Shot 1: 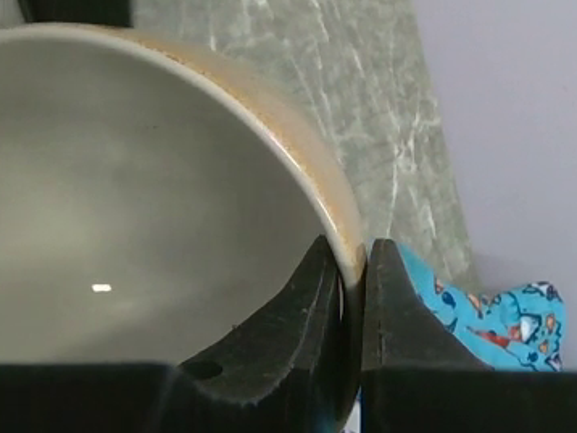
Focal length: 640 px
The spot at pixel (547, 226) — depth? 524 mm
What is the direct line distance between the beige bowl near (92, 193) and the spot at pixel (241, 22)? 228 mm
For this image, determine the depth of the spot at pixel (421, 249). 475 mm
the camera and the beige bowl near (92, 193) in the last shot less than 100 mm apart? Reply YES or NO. NO
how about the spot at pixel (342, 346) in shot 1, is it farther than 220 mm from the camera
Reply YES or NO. NO
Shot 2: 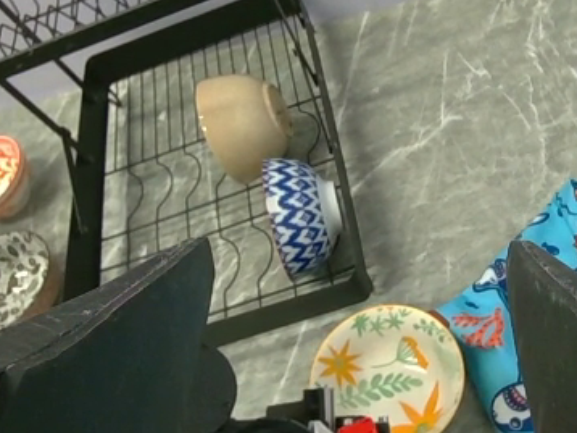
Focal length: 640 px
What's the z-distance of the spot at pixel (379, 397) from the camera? 516 mm
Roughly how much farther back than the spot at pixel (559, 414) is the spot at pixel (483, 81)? 561 mm
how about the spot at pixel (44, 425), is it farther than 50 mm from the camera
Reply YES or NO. YES
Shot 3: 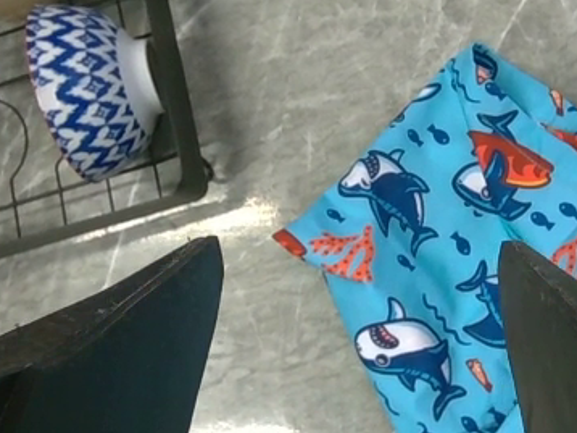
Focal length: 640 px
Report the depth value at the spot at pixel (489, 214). 421 mm
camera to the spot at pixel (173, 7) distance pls 489 mm
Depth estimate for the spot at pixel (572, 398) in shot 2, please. 93 mm
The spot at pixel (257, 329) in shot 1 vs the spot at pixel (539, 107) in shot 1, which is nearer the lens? The spot at pixel (257, 329) in shot 1
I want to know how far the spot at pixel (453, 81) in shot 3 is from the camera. 428 mm
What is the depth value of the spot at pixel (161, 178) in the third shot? 478 mm
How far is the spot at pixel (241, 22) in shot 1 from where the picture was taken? 374 mm
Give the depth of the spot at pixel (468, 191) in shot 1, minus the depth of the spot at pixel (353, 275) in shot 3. 166 mm
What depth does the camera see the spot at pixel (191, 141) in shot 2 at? 775 mm
